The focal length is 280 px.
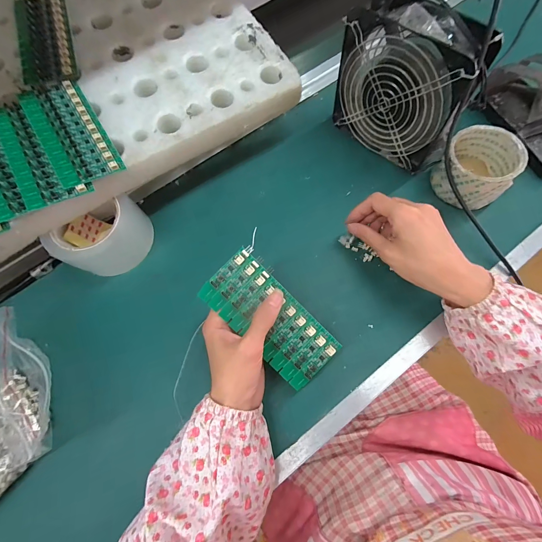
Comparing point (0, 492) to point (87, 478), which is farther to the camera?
point (87, 478)

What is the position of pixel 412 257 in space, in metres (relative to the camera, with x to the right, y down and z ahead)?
(0.137, -0.013, 0.263)

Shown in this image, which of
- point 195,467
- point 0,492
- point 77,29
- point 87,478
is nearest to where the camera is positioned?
point 195,467

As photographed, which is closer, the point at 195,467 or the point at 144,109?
the point at 195,467

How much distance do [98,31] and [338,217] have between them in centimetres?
38.7

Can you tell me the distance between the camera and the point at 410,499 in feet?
1.02

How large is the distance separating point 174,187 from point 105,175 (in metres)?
0.12

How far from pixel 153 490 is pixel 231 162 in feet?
1.28

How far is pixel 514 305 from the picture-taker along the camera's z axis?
0.24 metres

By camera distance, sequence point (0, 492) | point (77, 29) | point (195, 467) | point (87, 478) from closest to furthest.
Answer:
1. point (195, 467)
2. point (0, 492)
3. point (87, 478)
4. point (77, 29)

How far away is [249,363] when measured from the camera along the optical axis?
0.774 ft

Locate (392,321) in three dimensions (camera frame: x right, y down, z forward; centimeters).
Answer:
(13.8, 5.7, 30.8)

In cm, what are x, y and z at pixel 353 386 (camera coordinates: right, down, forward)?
(8.9, 12.3, 29.2)

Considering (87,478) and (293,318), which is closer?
(293,318)

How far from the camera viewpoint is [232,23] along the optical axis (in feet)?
1.19

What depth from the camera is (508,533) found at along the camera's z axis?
0.653 ft

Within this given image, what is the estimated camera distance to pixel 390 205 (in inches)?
10.64

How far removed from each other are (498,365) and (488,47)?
302 mm

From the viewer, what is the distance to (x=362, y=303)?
1.061ft

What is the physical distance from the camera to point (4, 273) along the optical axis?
394mm

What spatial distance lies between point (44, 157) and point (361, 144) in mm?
391

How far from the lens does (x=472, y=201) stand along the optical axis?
1.121 feet

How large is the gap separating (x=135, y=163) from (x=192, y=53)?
0.17 meters
